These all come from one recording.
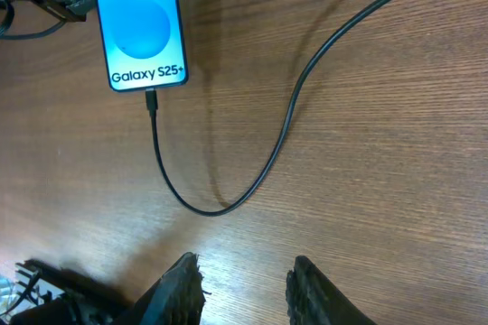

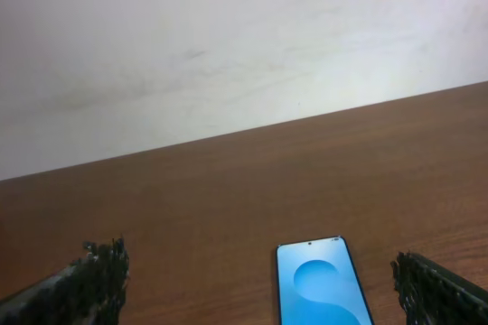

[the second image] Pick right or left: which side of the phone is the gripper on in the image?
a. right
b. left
b
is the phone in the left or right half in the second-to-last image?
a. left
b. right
a
